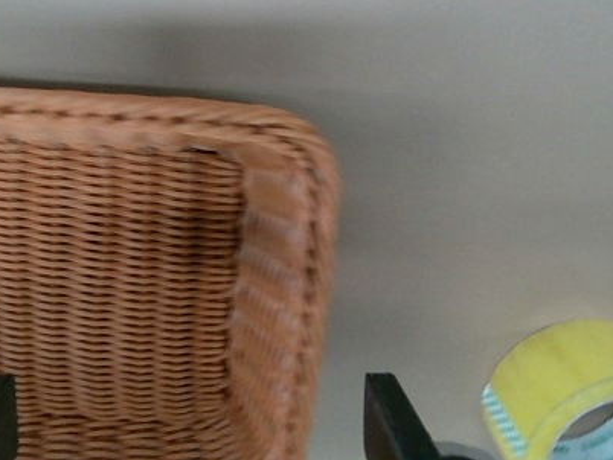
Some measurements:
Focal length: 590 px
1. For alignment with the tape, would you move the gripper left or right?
right
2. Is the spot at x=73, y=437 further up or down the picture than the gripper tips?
down
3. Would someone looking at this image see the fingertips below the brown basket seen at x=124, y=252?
yes
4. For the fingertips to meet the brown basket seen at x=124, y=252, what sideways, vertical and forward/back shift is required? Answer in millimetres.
left by 45 mm, up by 2 mm, forward by 150 mm
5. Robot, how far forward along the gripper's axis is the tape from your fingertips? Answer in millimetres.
148 mm
